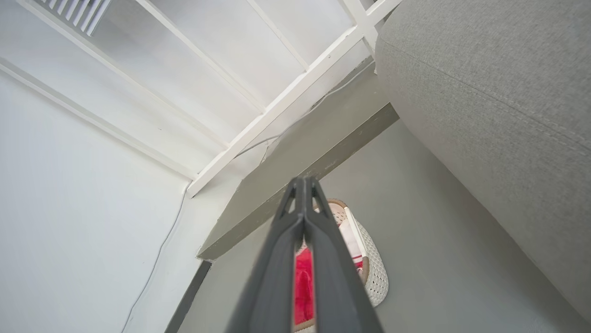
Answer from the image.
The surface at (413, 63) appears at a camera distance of 0.311 m.
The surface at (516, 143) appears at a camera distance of 0.186 m.
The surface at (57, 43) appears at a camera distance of 0.665 m.
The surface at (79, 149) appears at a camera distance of 0.710 m.
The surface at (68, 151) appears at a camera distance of 0.693 m.
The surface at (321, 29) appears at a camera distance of 0.883 m.
